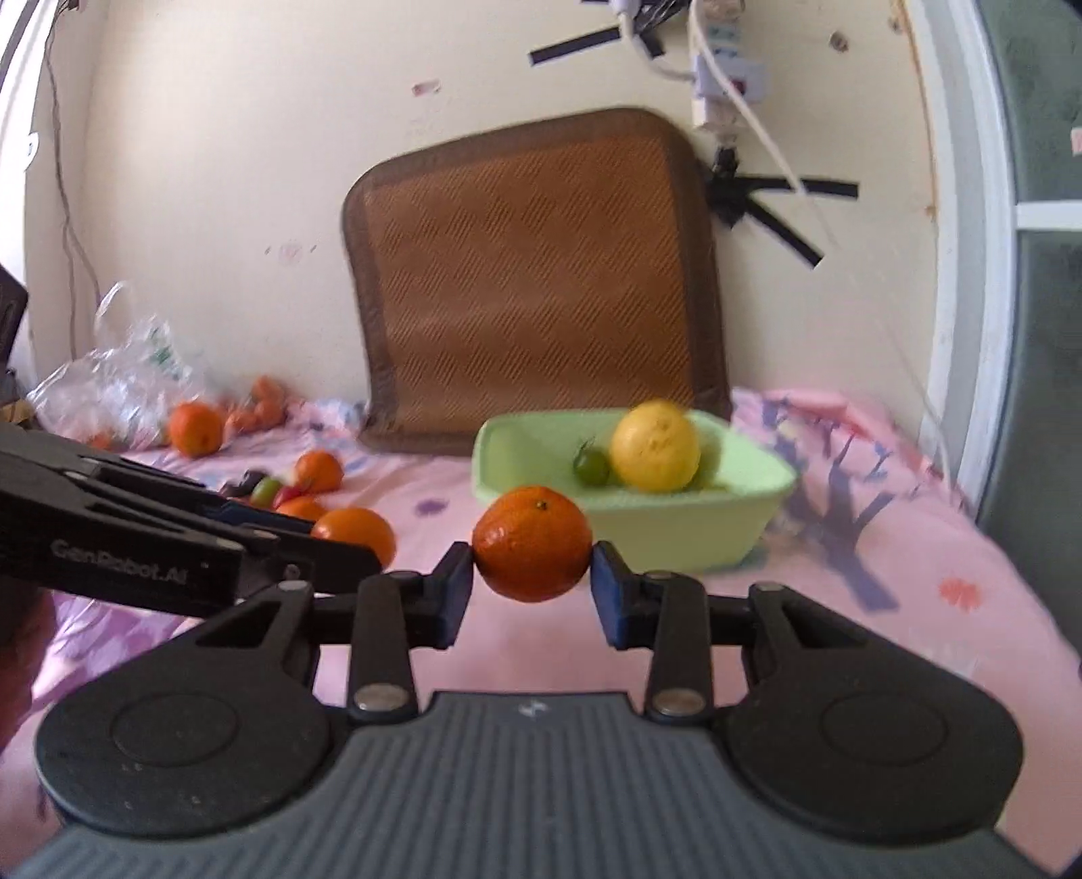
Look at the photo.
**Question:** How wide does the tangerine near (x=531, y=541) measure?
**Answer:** Approx. 0.035 m.

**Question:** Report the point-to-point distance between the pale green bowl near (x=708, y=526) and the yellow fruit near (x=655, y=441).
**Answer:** Approx. 0.105 m.

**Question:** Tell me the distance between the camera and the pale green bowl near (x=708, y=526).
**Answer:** Approx. 0.236 m.

